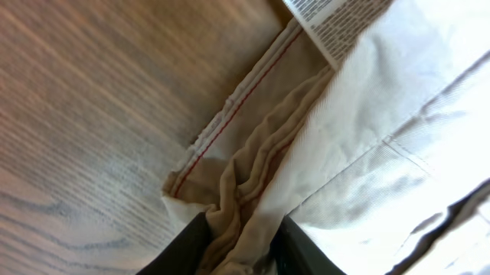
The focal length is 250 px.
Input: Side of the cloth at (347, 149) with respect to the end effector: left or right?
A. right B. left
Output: A
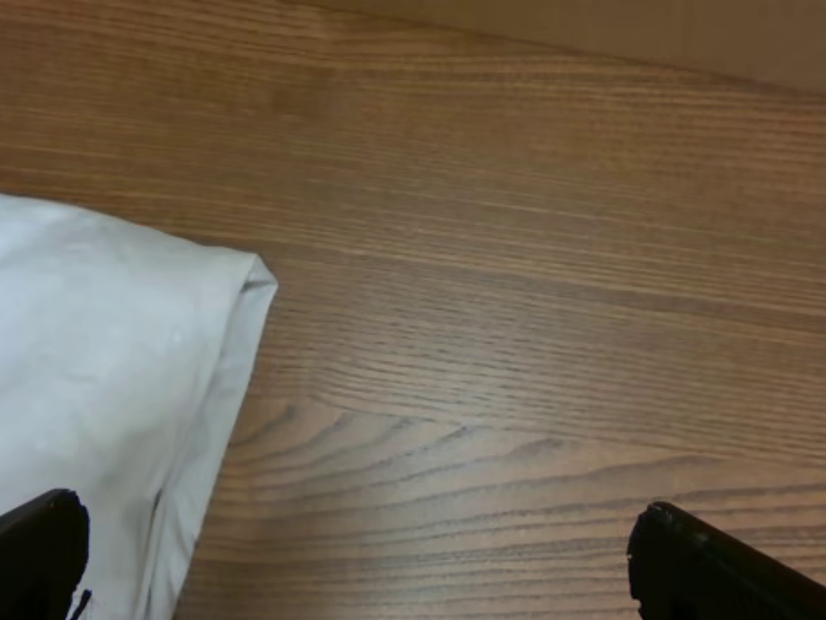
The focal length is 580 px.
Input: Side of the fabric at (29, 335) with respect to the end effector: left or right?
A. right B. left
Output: B
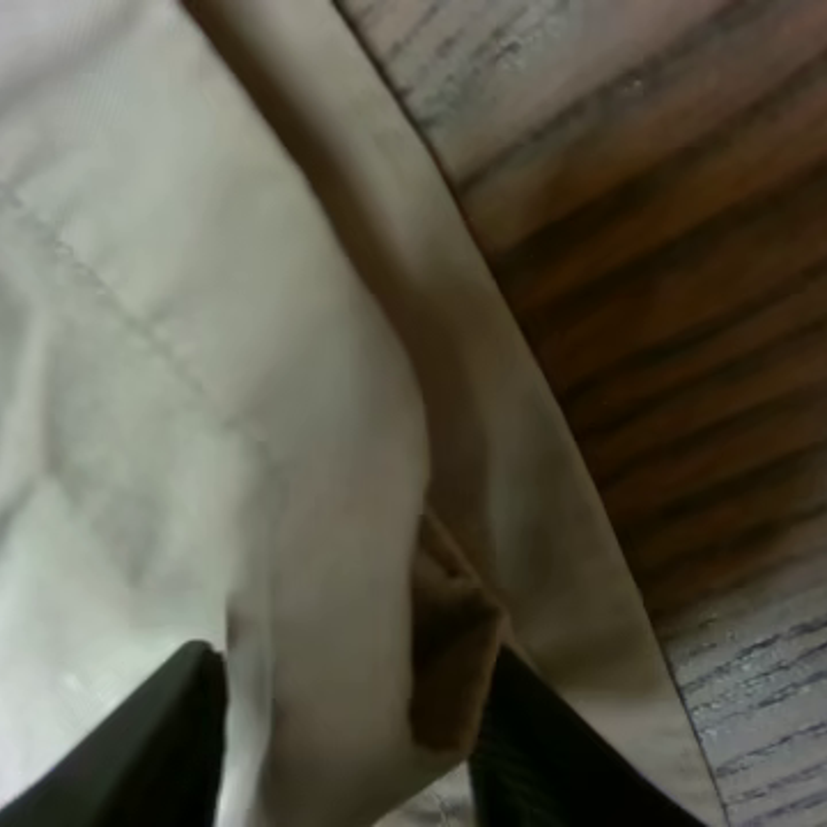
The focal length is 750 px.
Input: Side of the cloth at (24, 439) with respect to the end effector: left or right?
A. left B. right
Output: A
